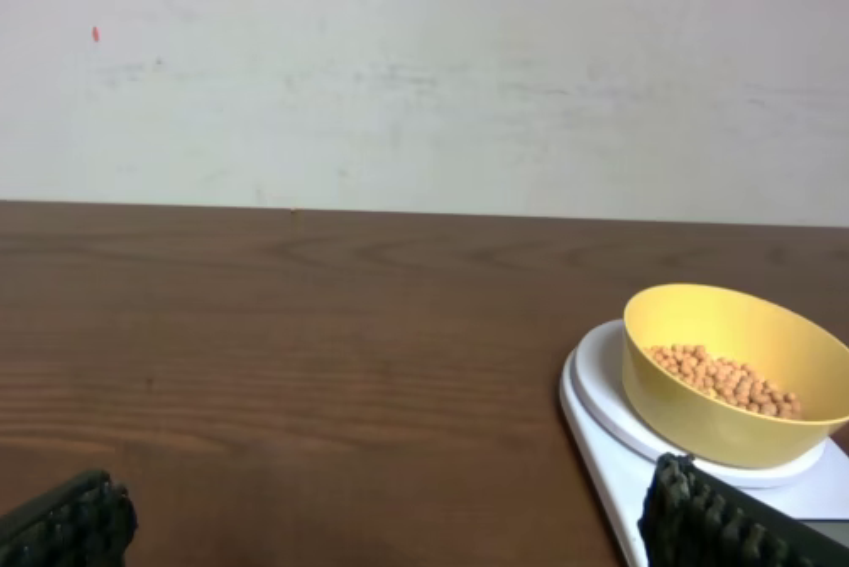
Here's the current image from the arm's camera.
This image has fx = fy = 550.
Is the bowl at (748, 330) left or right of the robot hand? Right
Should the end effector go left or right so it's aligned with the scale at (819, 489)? Right
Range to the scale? 28.8 cm
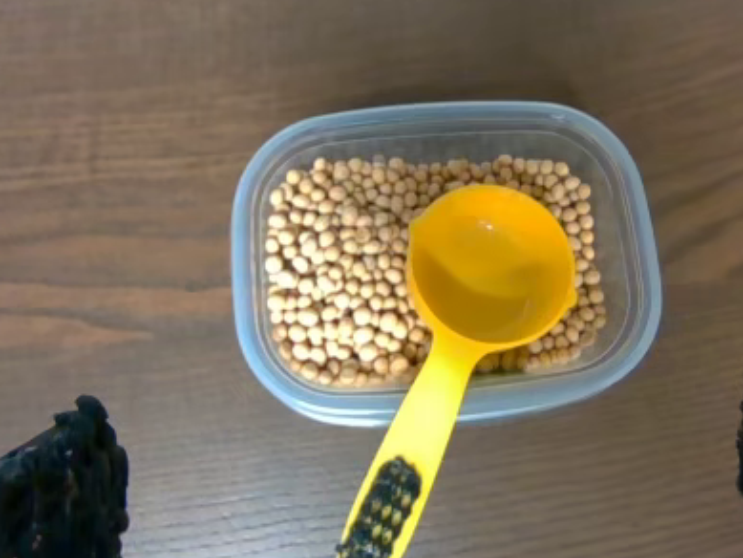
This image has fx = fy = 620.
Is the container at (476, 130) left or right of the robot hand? Right
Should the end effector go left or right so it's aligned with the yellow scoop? Right
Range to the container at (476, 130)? 25.6 cm
